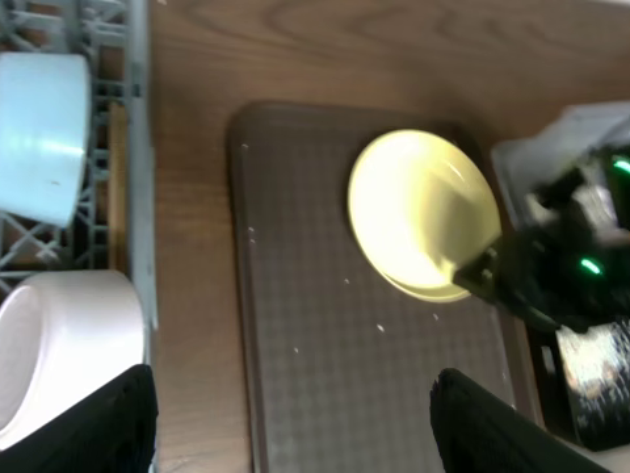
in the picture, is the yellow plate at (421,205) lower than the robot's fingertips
no
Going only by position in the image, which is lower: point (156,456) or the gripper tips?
point (156,456)
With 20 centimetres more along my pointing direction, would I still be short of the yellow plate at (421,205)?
yes
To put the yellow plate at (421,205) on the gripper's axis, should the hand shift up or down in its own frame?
down
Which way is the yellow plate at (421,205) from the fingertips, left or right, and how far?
right: 13.8 centimetres
